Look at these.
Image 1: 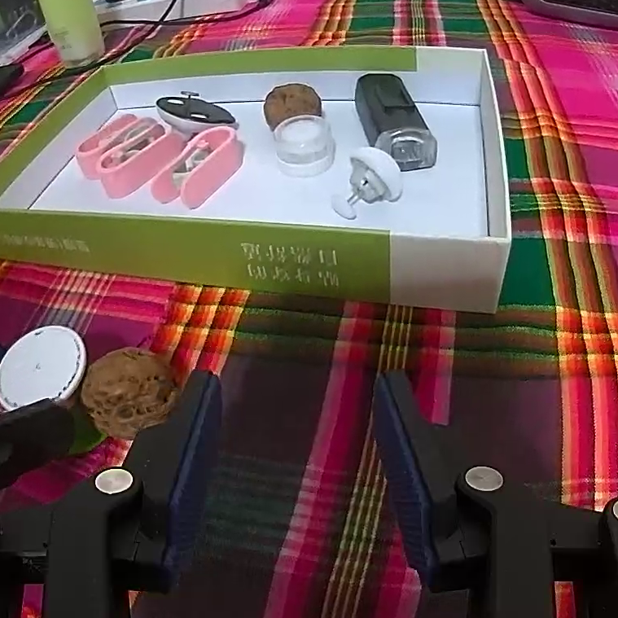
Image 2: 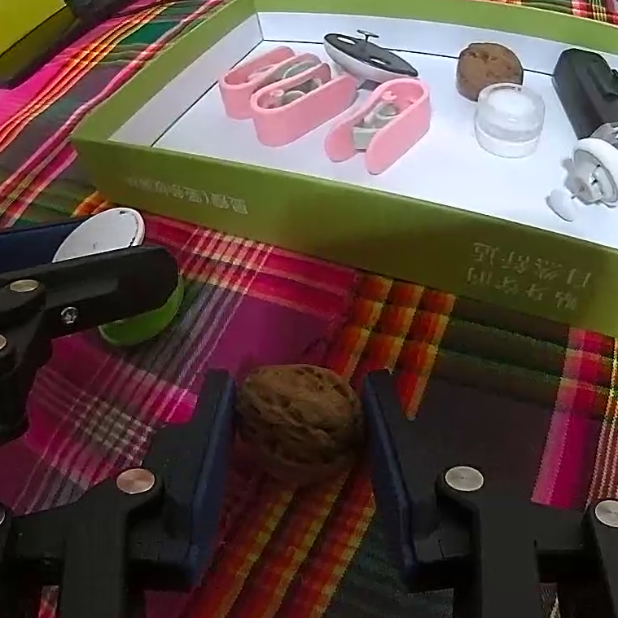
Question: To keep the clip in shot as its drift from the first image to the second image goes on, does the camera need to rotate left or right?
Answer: Right

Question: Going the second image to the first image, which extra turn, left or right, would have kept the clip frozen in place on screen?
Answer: Left

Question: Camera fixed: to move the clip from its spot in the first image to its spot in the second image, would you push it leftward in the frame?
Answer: No

